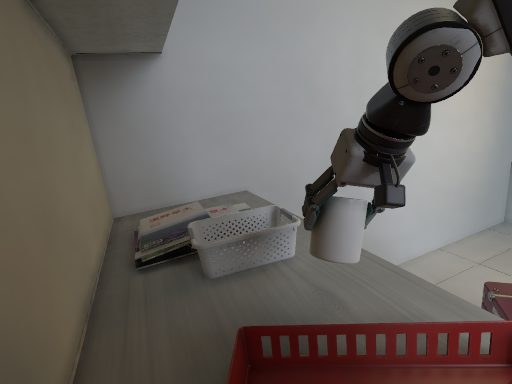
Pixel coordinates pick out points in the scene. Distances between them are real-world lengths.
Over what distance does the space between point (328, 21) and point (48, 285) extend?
4.904 feet

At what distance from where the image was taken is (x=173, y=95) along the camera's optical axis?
43.84 inches

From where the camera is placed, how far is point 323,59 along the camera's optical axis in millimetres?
1356

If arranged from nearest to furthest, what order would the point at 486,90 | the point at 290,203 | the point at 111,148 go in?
the point at 111,148 → the point at 290,203 → the point at 486,90

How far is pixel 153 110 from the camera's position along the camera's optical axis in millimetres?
1094

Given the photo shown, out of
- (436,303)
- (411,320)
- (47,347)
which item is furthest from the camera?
(436,303)

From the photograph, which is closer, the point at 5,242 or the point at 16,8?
the point at 5,242

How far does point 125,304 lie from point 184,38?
1001 millimetres

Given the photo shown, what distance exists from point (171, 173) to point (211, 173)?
175 millimetres

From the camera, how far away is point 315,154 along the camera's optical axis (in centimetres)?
144.5

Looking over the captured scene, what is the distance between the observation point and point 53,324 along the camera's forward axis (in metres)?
0.367

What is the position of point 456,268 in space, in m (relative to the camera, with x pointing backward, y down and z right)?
(-1.780, 0.500, 1.309)

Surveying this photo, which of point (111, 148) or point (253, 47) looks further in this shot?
point (253, 47)

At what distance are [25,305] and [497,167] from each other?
286.8 cm

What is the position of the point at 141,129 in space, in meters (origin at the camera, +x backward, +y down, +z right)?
(-1.090, -0.250, -0.458)

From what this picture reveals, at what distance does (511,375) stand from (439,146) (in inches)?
72.92

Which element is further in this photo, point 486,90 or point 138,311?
point 486,90

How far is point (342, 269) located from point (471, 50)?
451 millimetres

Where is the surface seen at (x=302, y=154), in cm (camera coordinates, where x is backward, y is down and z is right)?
(-141.3, -19.4, 24.1)

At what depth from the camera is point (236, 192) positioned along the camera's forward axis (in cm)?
130.4

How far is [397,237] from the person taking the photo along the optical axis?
6.025 ft

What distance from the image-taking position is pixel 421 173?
1.810m

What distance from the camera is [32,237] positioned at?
361 millimetres
